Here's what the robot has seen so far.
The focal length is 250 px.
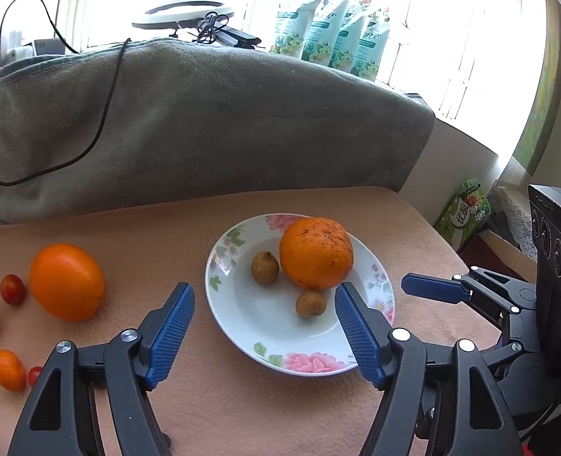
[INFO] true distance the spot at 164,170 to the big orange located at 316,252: 0.166 m
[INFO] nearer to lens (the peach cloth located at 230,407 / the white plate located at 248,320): the peach cloth
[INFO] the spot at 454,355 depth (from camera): 0.065 m
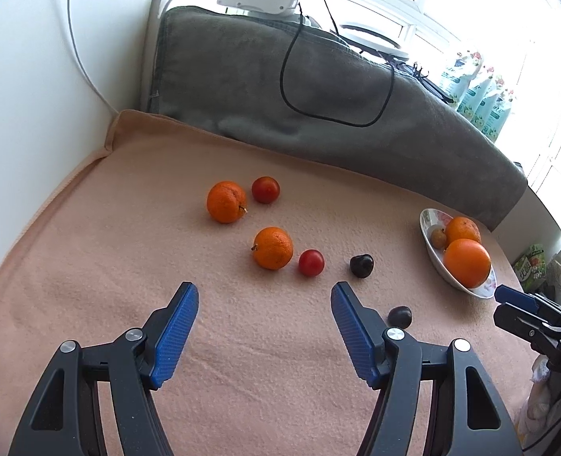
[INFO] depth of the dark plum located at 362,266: 0.229 m
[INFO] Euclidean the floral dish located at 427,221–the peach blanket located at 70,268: 0.438 m
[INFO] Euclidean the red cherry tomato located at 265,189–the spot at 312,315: 0.141 m
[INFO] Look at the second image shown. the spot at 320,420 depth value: 0.126 m
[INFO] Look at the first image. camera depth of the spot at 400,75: 1.081 m
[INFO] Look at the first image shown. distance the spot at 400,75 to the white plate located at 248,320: 1.489 m
